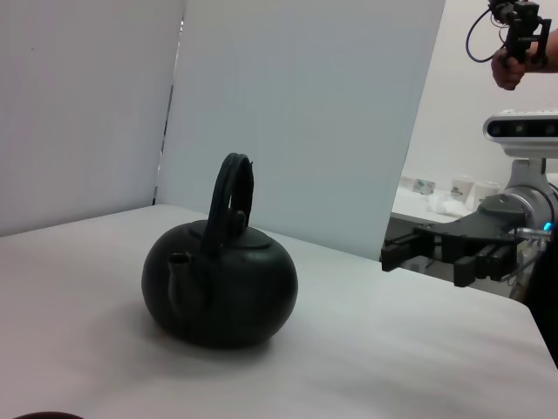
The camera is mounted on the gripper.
Input: For the point at <234, 305> and the point at <64, 402>, how much farther from the camera is the first?
Output: 3.1 inches
Input: Depth reading at the teapot at <222, 279>?
Output: 15.9 inches
Input: Depth to the point at <476, 78>, please.
Output: 88.3 inches
Input: If I drew a straight line from the teapot at <222, 279> to the point at <302, 216>, how long would it be?
Output: 18.6 inches
Input: From where this photo was taken, how far away is the point at <127, 209>?
Output: 33.4 inches
Input: Can you see whether the point at <150, 329> or the point at <289, 58> is farther from the camera?
Output: the point at <289, 58>
Input: How much distance separates the camera from the point at <302, 216>?
Output: 34.1 inches
